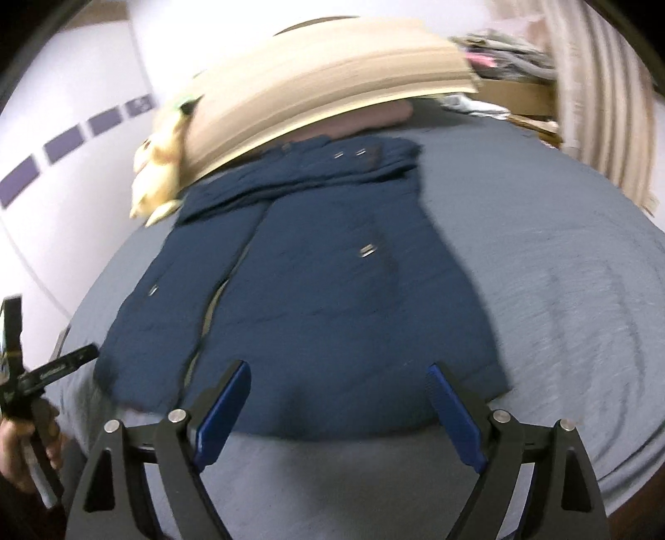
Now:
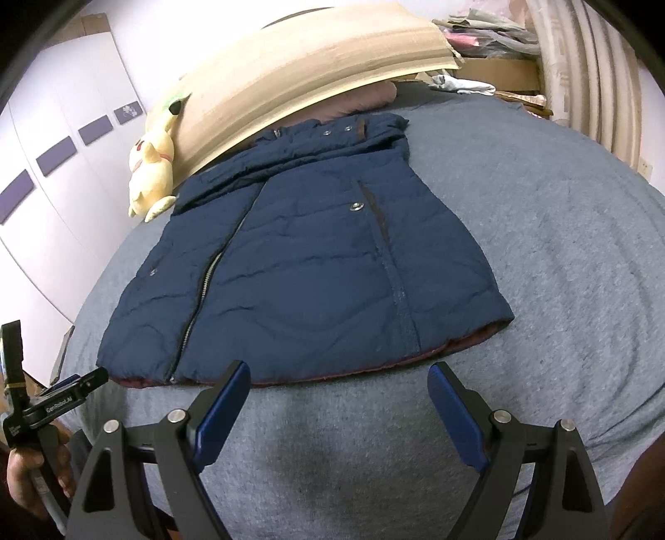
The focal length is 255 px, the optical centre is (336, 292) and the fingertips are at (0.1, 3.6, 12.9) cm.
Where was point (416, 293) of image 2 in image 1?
[420, 363]
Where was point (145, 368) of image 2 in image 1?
[146, 401]
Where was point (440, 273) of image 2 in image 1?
[445, 341]
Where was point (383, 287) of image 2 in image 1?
[388, 353]
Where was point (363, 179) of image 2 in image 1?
[372, 214]
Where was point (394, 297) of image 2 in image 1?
[398, 369]
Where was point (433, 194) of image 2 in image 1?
[442, 242]
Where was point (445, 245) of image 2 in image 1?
[452, 302]
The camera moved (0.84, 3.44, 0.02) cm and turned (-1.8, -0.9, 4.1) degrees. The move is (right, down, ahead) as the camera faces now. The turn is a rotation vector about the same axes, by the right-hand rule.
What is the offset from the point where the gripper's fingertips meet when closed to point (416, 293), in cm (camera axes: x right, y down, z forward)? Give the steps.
In image 1: (420, 363)
Lens distortion: small
Corrected for the turn = (420, 363) rotated by (1.8, 0.9, -4.1) degrees = (428, 349)
Shift in y = 349 - 293 = 56 px
Pixels from centre = 349 - 292 = 57 px
Depth = (focal length * move down - pixels from centre * move ahead) / shift = (255 * 3.44 - 57 * 0.02) / 56 = (877.2 - 1.14) / 56 = 876.06 / 56 = 15.6 cm
Right of the camera: about 5.1 cm
Down from the camera: about 0.0 cm
From the fingertips = (right, down, depth) - fingertips = (5.1, 0.0, 15.6) - (0.1, 3.6, 12.9) = (5.0, -3.6, 2.7) cm
Between the fingers? no
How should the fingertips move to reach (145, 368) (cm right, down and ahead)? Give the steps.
In image 1: (146, 401)
Lens distortion: too large to triangulate
Depth: about 17.7 cm
Right of the camera: about -17.3 cm
Down from the camera: about 6.9 cm
From the fingertips = (right, down, depth) - fingertips = (-17.3, 6.9, 17.7) - (0.1, 3.6, 12.9) = (-17.4, 3.3, 4.8) cm
Between the fingers? no
